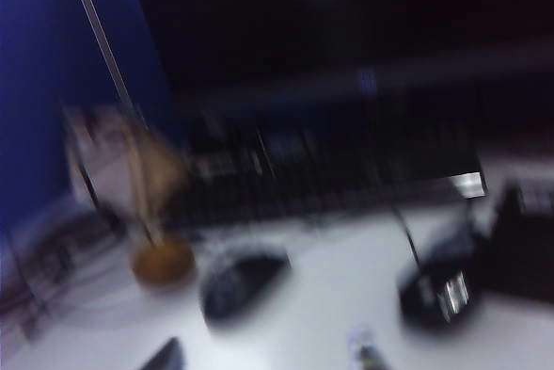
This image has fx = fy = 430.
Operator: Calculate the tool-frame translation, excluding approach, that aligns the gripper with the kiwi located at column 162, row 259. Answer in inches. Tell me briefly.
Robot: You'd move 6.2 inches to the left and 9.7 inches down.
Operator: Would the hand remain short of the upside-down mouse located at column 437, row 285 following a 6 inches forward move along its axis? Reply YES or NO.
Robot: YES.
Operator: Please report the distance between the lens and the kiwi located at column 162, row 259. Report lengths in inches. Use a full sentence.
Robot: The kiwi located at column 162, row 259 is at a depth of 18.8 inches.
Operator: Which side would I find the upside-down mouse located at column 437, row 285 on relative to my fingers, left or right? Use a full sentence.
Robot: The side of the gripper that the upside-down mouse located at column 437, row 285 is on is the right.
